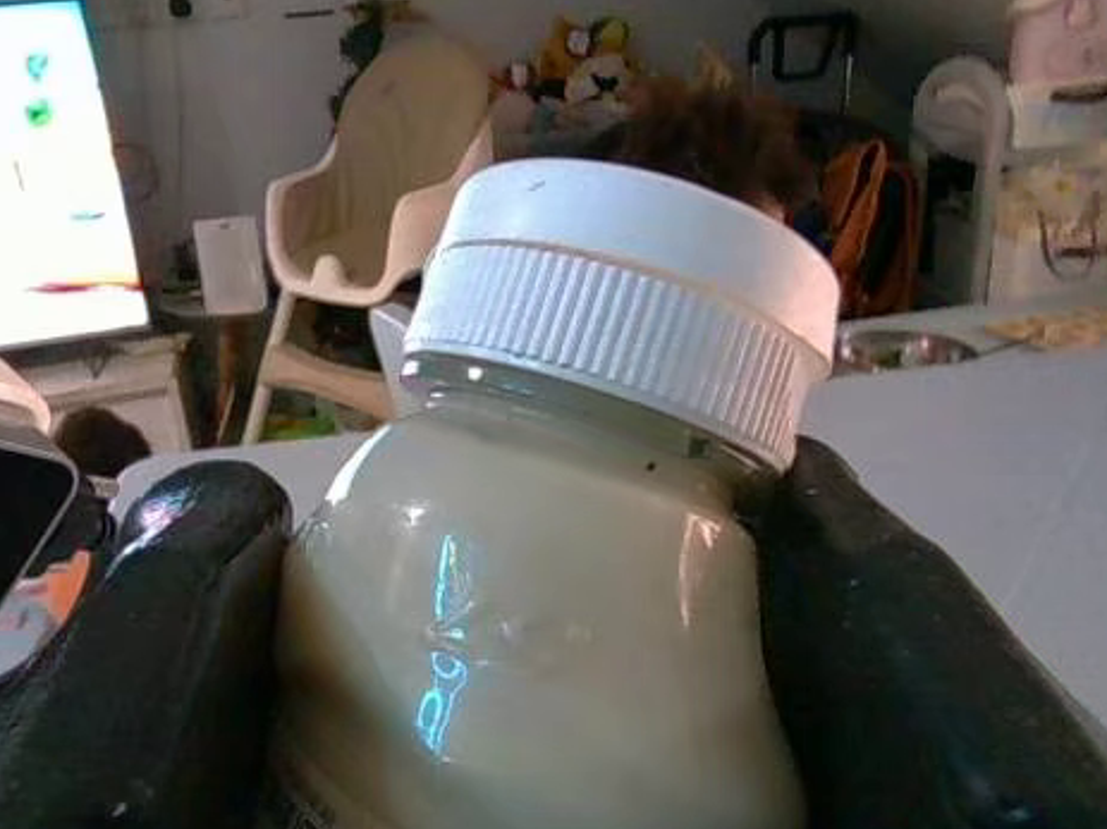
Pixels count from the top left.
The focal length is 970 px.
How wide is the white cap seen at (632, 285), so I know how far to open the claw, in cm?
1.8 cm
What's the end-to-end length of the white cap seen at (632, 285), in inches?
1.4 in
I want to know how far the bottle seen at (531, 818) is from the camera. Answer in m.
0.066 m
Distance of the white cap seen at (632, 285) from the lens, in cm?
7.4 cm
